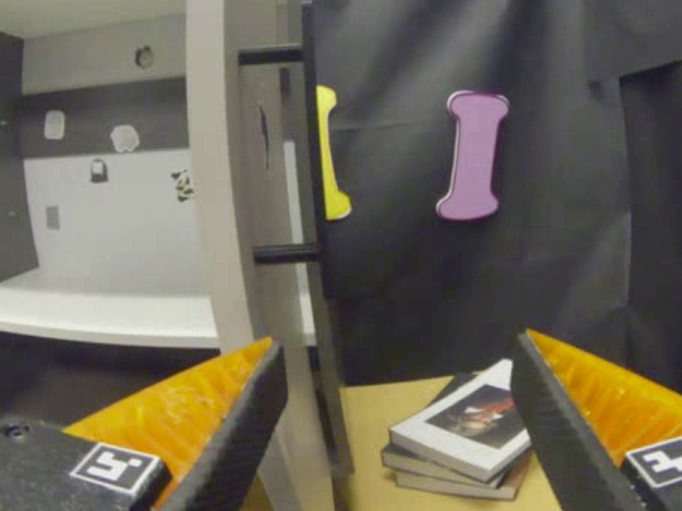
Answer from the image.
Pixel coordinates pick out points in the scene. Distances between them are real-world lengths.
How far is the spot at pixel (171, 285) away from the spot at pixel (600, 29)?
about 95.1 centimetres
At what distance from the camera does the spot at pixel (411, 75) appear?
about 87.4 centimetres
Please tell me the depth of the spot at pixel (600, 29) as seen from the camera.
about 74.1 centimetres
